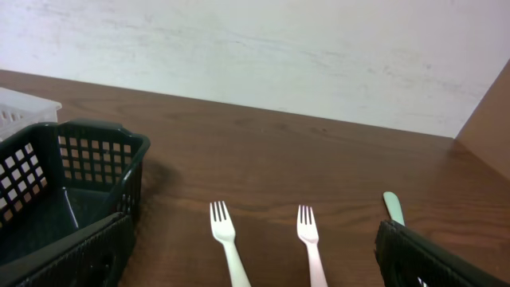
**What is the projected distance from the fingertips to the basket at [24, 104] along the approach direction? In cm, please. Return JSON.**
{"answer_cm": 22.7}

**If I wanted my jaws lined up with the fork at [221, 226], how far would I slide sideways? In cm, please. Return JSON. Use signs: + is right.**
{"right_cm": -3.7}

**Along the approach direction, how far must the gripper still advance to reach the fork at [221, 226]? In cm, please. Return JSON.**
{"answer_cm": 16.5}

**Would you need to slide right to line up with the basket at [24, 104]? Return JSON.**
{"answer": false}

